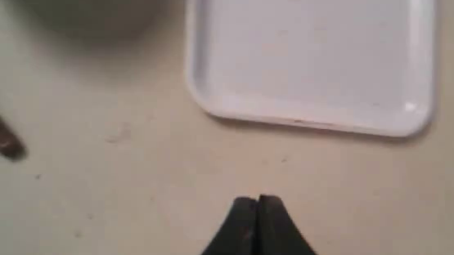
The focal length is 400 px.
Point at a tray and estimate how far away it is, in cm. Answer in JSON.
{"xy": [312, 30], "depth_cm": 32.6}
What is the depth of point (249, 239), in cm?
9.0
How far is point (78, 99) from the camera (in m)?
0.301
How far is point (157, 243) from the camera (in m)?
0.304
